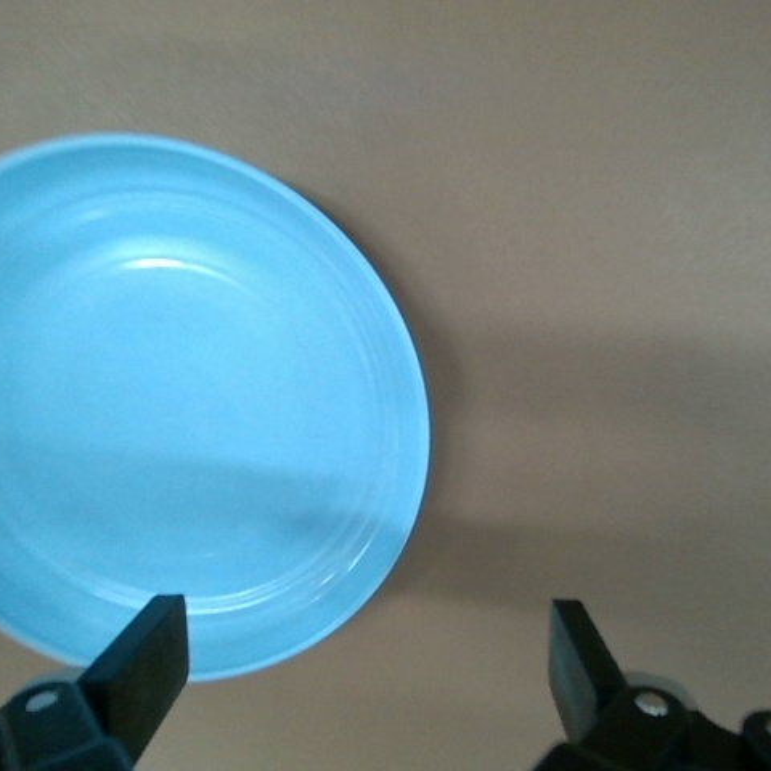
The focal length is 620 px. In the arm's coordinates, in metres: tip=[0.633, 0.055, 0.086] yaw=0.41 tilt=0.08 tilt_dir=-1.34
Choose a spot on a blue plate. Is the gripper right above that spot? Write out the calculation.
Blue plate: at (163, 392)
Going straight down, the gripper lands at: (387, 511)
Offset right in the image ≈ -0.085 m
Offset up in the image ≈ 0.043 m
Image right, in the arm's axes = (cos(yaw), sin(yaw)) = (cos(0.41), sin(0.41)) = (0.917, 0.399)
Image up, in the arm's axes = (-sin(yaw), cos(yaw)) = (-0.399, 0.917)
Move = offset right * image right + offset up * image up = -0.085 * (0.917, 0.399) + 0.043 * (-0.399, 0.917) = (-0.095, 0.006) m
Target = tip + move = (0.633, 0.055) + (-0.095, 0.006) = (0.538, 0.061) m
Length of the move = sqrt((-0.095)^2 + 0.006^2) = 0.095 m
Lined up (within 0.02 m)? 0.095 >= 0.02, so no
